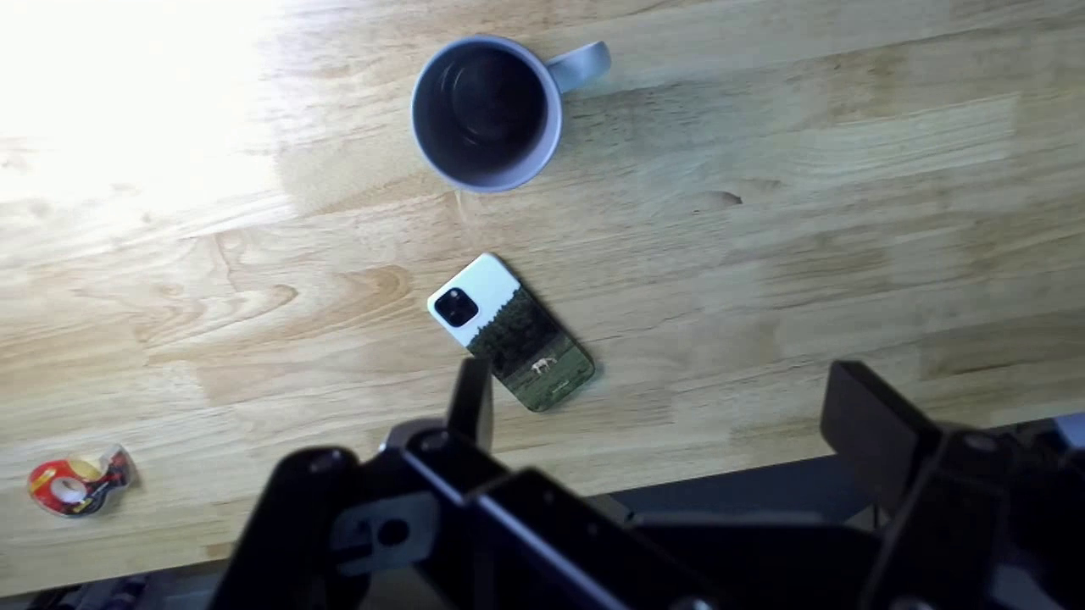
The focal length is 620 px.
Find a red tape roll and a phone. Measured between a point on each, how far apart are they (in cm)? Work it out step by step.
Red tape roll: at (77, 485), depth ≈ 57.5 cm
Phone: at (517, 333), depth ≈ 53.3 cm
Difference in the image plane ≈ 43.3 cm
Depth difference = 57.5 − 53.3 = 4.2 cm
Straight-line distance = √(difference in the image plane² + depth difference²) = √(43.3² + 4.2²) = 43.5 cm
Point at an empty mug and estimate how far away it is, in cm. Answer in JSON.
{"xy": [486, 113], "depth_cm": 46.0}
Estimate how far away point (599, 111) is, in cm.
47.0
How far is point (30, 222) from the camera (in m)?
0.486
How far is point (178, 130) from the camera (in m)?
0.463
